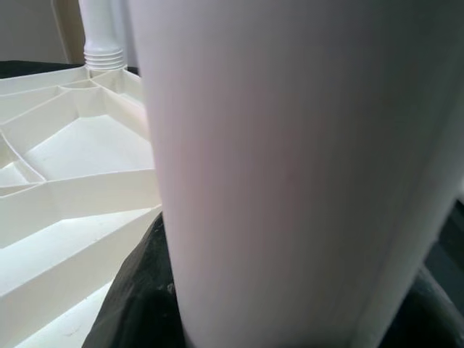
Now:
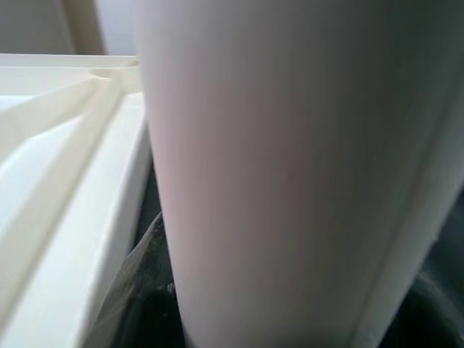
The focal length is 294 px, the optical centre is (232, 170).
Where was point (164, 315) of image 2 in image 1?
on the gripper
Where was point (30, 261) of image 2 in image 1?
out of view
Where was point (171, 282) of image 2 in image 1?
on the gripper
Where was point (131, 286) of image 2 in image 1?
on the gripper
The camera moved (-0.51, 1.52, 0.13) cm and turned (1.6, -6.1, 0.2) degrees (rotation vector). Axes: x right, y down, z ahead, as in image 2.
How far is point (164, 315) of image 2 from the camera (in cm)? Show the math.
Match in image 1: it moves with the camera, so can't triangulate
Depth by eye ≈ 5.7 cm
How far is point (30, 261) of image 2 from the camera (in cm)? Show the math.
Match in image 1: out of view, so can't triangulate
Depth by eye ≈ 18.9 cm
